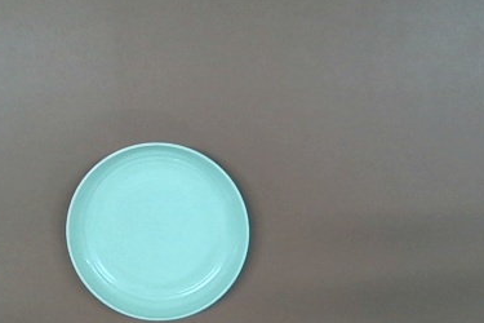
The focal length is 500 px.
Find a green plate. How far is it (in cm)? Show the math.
Location: (156, 220)
Endpoints: (66, 231), (248, 231)
Span in the image = 248 - 66 = 182 px
Actual span ≈ 19.9 cm
Depth = focal length × actual span / span in the image = 500 × 19.9 / 182 = 54.7 cm
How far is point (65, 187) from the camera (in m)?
0.56
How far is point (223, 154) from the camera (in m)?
0.55
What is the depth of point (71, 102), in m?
0.54
